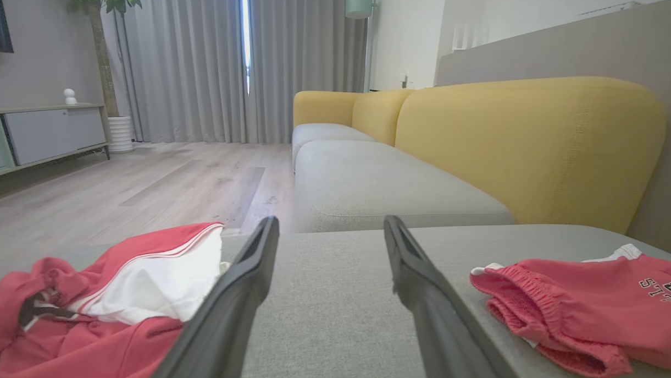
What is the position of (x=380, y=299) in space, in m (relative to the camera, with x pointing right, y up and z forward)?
(0.047, -0.117, 0.279)

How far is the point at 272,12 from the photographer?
3233mm

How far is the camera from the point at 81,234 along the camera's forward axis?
112.0cm

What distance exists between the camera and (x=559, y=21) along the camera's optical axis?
1.225 metres

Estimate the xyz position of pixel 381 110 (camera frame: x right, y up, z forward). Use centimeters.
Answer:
(32.3, 54.5, 191.3)

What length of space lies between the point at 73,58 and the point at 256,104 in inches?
71.23

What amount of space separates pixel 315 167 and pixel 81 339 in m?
0.837

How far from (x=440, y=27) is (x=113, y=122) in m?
2.963

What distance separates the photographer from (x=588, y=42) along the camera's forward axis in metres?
0.867

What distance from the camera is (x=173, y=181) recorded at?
189.0 centimetres

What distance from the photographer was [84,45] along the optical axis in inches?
98.90

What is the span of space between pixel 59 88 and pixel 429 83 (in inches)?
121.26

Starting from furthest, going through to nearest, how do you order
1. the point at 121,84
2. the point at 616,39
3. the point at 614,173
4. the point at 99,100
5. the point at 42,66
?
the point at 121,84, the point at 99,100, the point at 42,66, the point at 616,39, the point at 614,173

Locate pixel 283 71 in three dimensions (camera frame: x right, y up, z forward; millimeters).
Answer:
(-652, 1484, 3436)

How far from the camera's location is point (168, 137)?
3.418 m

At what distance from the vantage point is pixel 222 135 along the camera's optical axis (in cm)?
353.1

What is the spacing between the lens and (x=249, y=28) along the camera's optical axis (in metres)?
3.243

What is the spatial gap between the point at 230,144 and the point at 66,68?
164.6 centimetres

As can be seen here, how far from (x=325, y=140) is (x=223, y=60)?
246.1 centimetres

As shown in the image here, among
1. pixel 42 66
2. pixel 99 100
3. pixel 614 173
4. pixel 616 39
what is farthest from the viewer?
pixel 99 100

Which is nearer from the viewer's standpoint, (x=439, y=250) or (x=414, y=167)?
(x=439, y=250)

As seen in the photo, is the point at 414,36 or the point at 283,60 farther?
the point at 283,60

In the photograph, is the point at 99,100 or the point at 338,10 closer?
the point at 99,100
